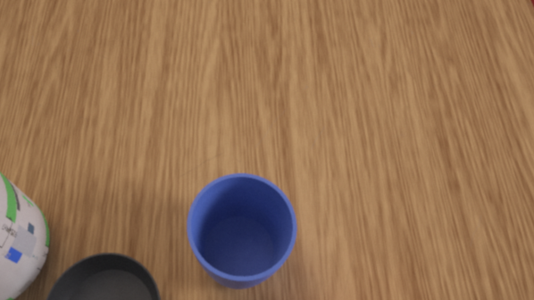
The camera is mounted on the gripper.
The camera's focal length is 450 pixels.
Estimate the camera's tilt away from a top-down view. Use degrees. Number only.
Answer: 26
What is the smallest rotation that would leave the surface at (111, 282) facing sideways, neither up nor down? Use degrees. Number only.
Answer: 90
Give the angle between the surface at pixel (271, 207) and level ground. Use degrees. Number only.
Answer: 85
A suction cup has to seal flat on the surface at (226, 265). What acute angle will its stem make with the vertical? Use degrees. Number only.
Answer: 0
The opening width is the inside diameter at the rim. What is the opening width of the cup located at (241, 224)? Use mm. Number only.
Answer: 53
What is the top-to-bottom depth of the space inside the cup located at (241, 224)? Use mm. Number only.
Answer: 55
